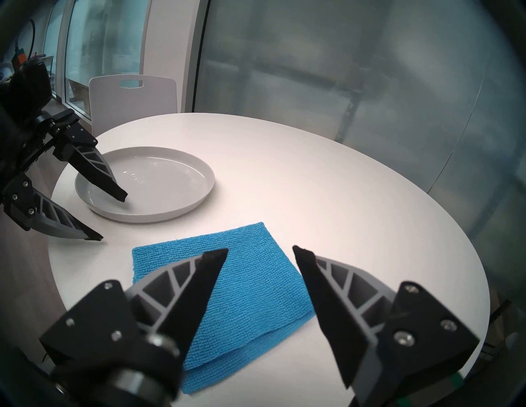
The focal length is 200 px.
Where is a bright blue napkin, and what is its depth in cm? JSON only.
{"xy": [260, 303], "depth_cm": 17.0}
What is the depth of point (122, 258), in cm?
17.6
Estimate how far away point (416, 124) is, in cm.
70.8
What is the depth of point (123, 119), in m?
0.84
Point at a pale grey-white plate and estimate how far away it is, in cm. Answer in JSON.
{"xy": [165, 183], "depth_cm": 29.1}
